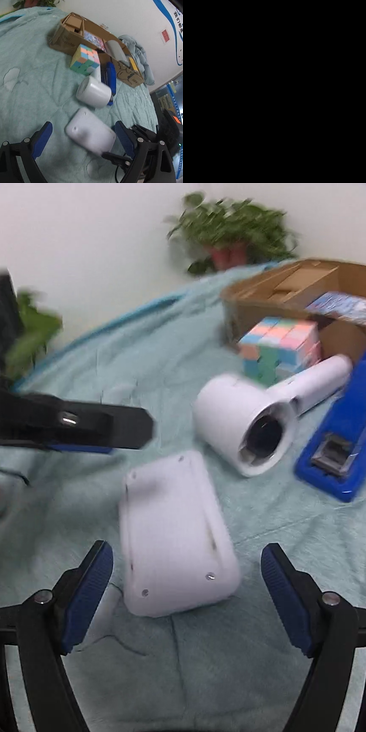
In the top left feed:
What's the distance from my viewpoint to the pale blue jacket seen at (141,56) in inches? 25.0 inches.
Less than 20 inches between the lens and the white handheld fan seen at (94,93)? True or false? true
is the pastel puzzle cube seen at (85,60) further away than 4 inches from cam
True or false? true
The blue stapler seen at (110,79) to the spot at (9,84), how far in inches? It comes to 10.6 inches.
Which is closer to where the photo was taken from, the spot at (78,30) or the spot at (149,50)? the spot at (78,30)
Is the blue stapler seen at (110,79) in front of the open cardboard box seen at (62,38), as seen from the camera? True or false? false
Work out how far the spot at (28,121) is from the camera's viewpoint. Use inches. About 4.4 inches.
